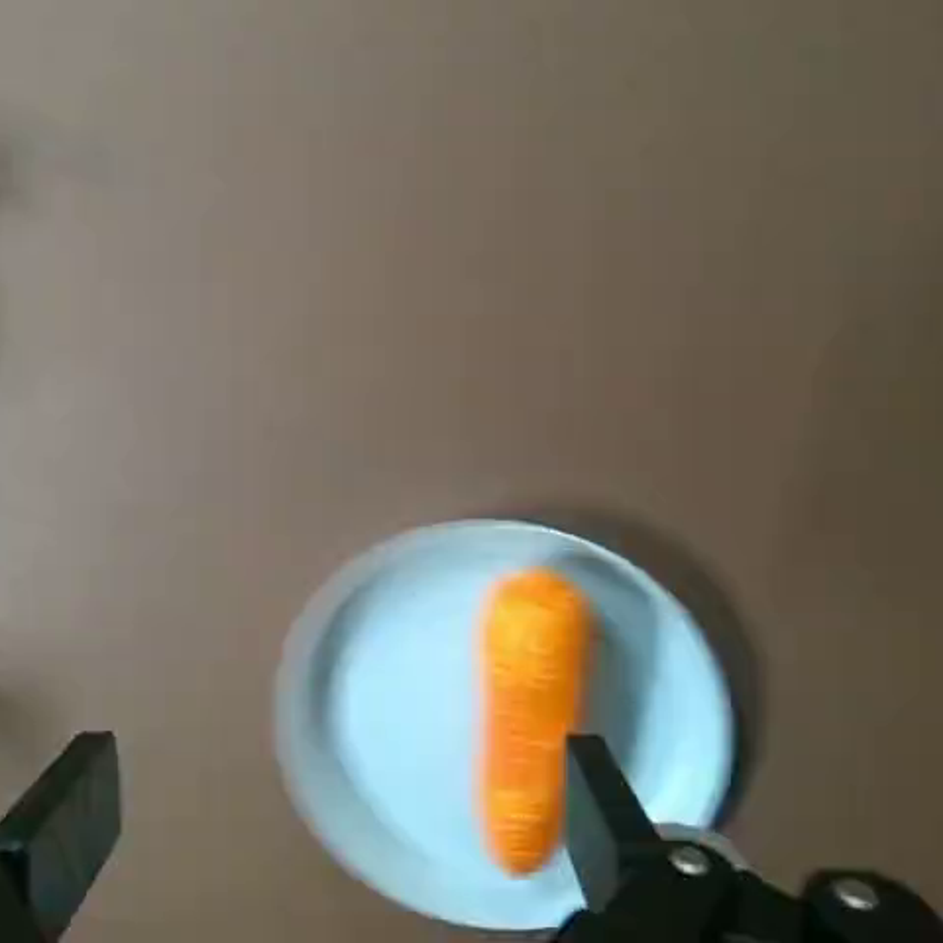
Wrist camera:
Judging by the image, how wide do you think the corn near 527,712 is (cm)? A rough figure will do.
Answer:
approx. 4 cm
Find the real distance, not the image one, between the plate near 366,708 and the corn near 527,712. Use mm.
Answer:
approx. 83 mm
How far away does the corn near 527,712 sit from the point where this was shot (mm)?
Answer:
approx. 292 mm
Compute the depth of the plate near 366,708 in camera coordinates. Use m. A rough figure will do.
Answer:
approx. 0.34 m
